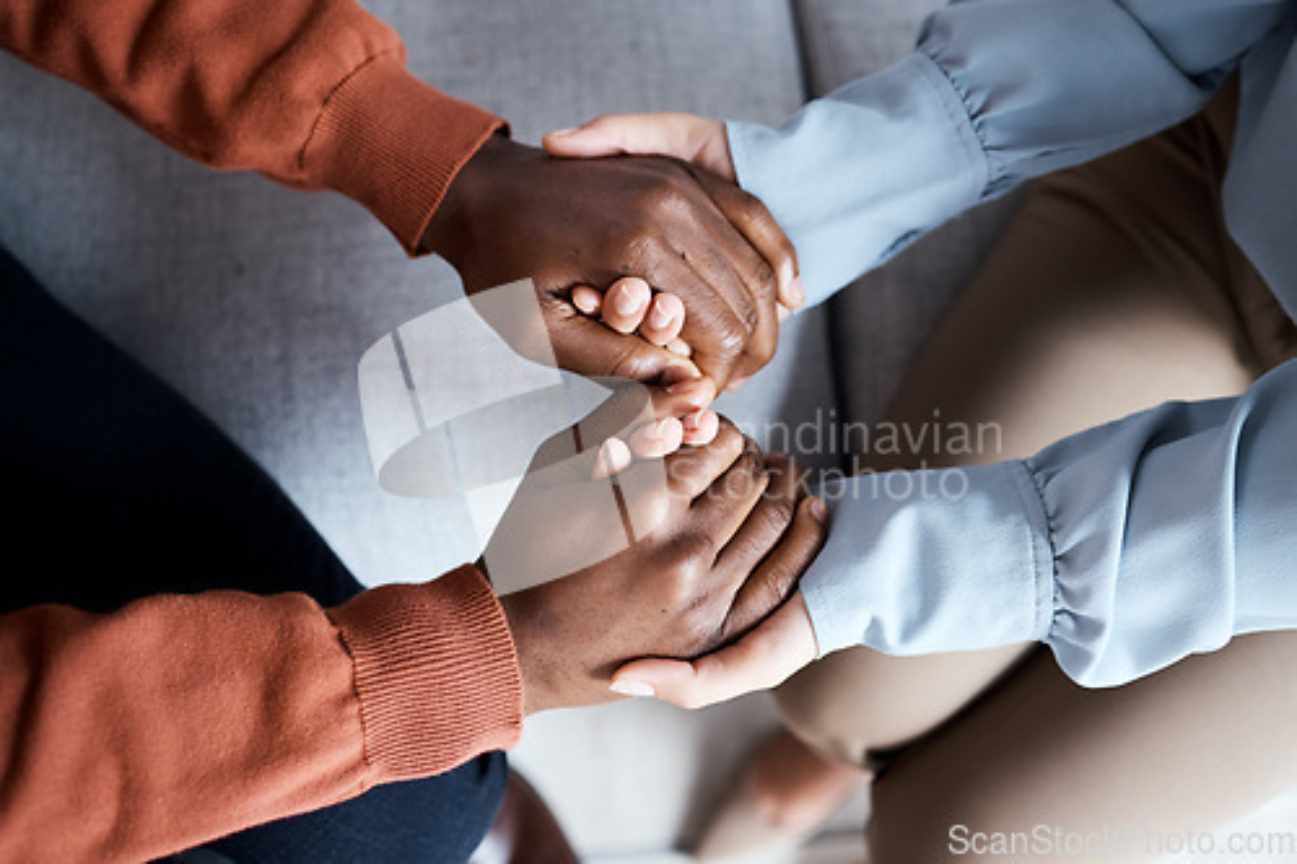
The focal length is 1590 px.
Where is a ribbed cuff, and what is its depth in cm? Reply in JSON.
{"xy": [431, 673], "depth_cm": 71.1}
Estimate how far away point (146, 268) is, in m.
0.97
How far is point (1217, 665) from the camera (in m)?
0.80
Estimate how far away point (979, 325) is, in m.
0.93
